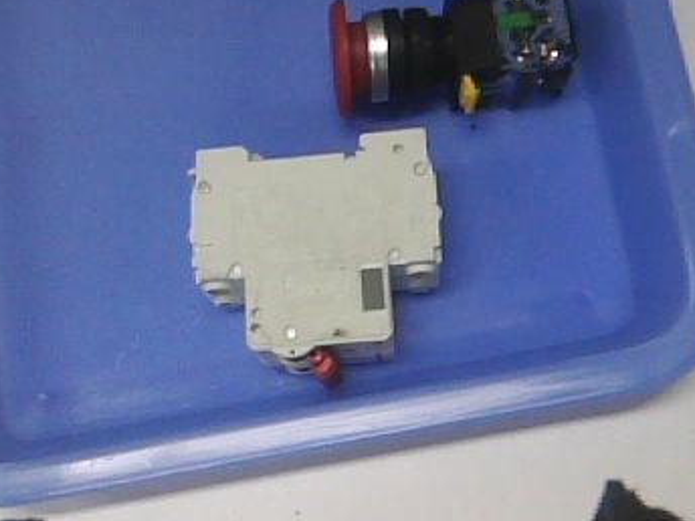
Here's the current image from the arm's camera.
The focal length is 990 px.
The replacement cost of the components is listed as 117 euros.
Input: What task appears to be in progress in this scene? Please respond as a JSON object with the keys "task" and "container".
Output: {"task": "picking or sorting electrical components", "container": "blue tray"}
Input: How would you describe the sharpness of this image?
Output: Slightly blurry and low in resolution
Input: So how far away from us is the button at (x=455, y=45) in this picture in centimetres?
Output: approx. 31.9 centimetres
Input: depth of the tray at (x=43, y=152)
Report lengths in centimetres.
Output: approx. 35.7 centimetres
Input: narrower than 10 centimetres, the white block at (x=314, y=239)?
Output: yes
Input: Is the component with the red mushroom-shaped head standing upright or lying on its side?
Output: Lying on its side
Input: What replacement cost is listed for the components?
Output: 117 euros
